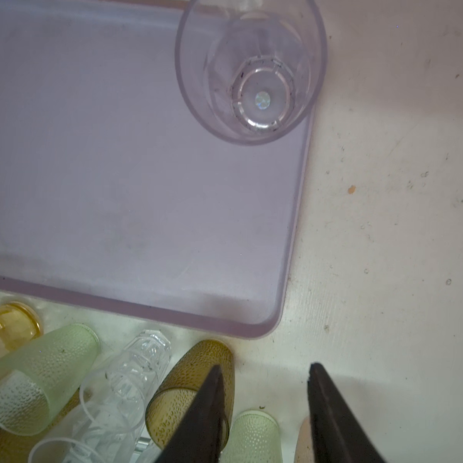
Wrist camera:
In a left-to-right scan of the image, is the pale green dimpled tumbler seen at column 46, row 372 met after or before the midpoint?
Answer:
before
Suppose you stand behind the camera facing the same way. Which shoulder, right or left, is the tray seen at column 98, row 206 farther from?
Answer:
right
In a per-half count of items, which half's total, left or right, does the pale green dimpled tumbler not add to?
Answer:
right
